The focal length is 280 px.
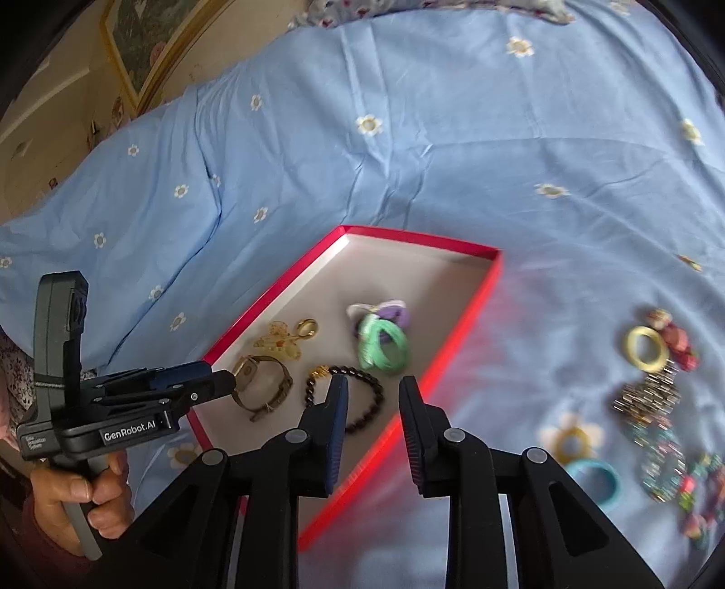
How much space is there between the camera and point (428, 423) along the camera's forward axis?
0.283 ft

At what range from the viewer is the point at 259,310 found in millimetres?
298

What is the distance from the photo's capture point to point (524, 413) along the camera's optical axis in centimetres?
15.0

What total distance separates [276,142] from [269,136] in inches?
1.09

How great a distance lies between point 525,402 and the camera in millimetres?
154

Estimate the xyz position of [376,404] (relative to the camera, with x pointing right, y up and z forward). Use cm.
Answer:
(0.6, -6.7, 19.3)

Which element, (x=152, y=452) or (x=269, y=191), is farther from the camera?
(x=269, y=191)

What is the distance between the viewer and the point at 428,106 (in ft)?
1.244

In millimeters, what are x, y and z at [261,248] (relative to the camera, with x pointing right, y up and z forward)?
(-201, 118, 488)

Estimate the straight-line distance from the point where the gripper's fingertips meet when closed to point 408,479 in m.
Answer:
0.071

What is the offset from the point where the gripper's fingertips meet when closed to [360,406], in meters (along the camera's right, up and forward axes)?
(-0.007, -0.034, 0.070)

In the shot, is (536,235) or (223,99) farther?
(223,99)

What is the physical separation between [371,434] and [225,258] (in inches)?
20.03

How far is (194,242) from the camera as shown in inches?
25.97

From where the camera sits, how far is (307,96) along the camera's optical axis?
0.435 m

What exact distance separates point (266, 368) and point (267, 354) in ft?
0.068

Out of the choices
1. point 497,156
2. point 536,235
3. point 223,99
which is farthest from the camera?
point 223,99

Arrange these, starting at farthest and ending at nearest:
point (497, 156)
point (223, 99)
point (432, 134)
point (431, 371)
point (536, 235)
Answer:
point (223, 99) > point (432, 134) > point (497, 156) > point (536, 235) > point (431, 371)

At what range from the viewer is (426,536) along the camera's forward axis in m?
0.114

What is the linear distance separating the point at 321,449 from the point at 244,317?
0.247 meters

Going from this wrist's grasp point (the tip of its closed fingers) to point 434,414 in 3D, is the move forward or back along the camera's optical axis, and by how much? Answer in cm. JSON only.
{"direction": "back", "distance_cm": 3.5}

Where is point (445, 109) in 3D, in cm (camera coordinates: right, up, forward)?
(13.1, 34.1, 37.0)

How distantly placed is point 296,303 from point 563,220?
31.9cm

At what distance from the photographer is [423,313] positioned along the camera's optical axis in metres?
0.240

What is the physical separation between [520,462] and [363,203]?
1.484 ft

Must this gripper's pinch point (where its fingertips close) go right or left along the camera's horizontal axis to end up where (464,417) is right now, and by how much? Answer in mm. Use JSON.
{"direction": "right", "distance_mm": 61}

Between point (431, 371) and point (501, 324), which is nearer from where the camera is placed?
point (431, 371)
